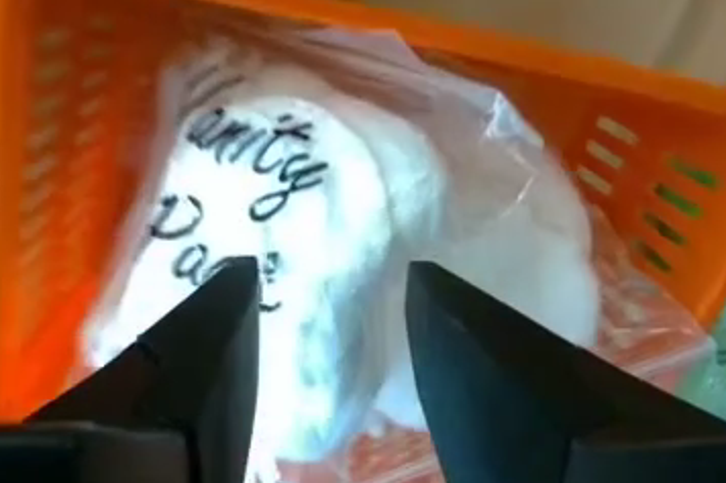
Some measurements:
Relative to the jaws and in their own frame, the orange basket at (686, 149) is seven centimetres right, two centimetres up and three centimetres forward.
